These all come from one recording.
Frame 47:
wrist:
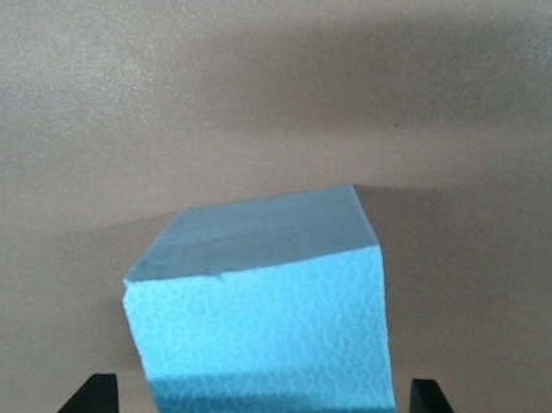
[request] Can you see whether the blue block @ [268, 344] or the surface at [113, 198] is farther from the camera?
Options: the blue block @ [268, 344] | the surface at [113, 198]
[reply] the surface at [113, 198]
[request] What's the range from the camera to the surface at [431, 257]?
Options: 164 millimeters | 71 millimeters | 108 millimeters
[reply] 164 millimeters
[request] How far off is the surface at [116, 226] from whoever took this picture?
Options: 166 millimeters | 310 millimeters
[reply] 166 millimeters
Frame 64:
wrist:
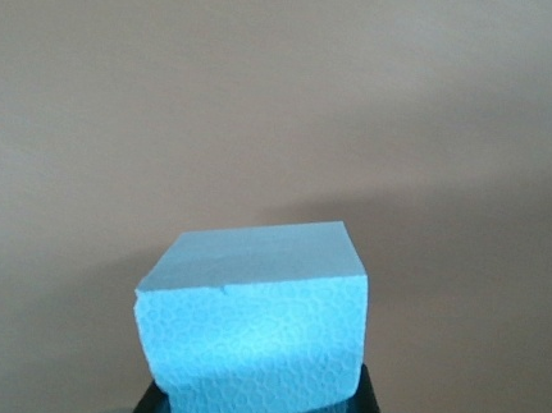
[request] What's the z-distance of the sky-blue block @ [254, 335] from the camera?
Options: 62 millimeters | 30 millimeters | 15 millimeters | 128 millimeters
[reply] 128 millimeters
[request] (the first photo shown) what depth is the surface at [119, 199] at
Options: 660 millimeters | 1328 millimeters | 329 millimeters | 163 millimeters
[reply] 163 millimeters
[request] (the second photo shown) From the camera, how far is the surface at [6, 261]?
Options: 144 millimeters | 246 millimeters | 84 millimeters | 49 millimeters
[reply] 246 millimeters
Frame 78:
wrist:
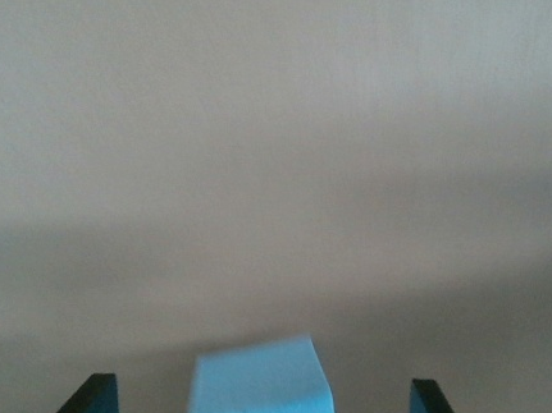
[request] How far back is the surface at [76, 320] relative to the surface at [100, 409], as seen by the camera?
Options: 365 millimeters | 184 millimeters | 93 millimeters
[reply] 93 millimeters
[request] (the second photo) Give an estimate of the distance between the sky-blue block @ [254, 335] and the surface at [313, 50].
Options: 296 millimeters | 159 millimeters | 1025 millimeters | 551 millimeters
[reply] 159 millimeters
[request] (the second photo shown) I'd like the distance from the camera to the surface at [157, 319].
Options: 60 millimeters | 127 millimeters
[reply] 127 millimeters
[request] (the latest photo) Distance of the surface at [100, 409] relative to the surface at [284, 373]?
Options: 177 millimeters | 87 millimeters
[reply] 87 millimeters
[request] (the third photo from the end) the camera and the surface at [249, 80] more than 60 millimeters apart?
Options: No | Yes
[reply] Yes
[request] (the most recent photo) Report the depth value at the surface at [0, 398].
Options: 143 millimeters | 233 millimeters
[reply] 233 millimeters
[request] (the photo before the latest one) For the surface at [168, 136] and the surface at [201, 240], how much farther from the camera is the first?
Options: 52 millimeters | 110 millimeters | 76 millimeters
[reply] 76 millimeters
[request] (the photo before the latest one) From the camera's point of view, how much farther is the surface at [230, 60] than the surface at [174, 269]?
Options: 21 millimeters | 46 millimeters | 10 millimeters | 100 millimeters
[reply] 100 millimeters
